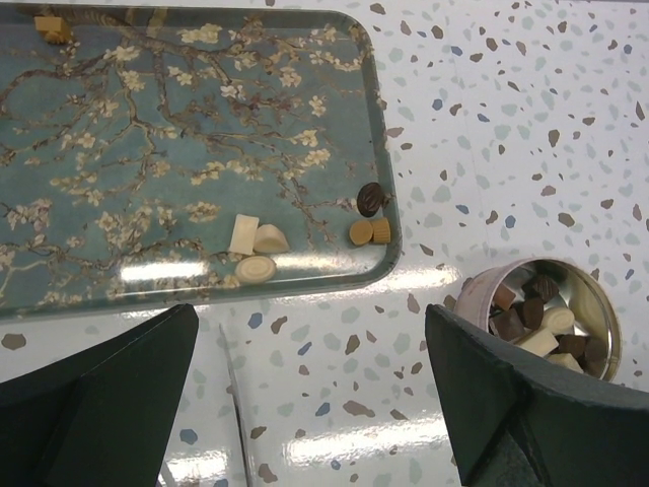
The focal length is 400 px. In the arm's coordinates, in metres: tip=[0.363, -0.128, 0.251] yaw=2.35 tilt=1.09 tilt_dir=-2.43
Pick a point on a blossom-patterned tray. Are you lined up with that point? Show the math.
Blossom-patterned tray: pixel (163, 126)
Where the gripper would land if lowered vertically: (285, 332)
Error right in the picture ≈ -0.129 m
Error up in the picture ≈ 0.199 m
Picture right, in the arm's axes = (cos(yaw), sin(yaw)) = (cos(2.35), sin(2.35)) = (-0.703, 0.711)
Picture up, in the arm's axes = (-sin(yaw), cos(yaw)) = (-0.711, -0.703)
Move = error right × picture right + error up × picture up = -0.129 × (-0.703, 0.711) + 0.199 × (-0.711, -0.703) = (-0.051, -0.232) m
Goal = tip + move = (0.363, -0.128) + (-0.051, -0.232) = (0.312, -0.360) m
Distance to move = √((-0.051)² + (-0.232)²) = 0.238 m
Lined up (within 0.02 m)? 0.238 ≥ 0.02, so no
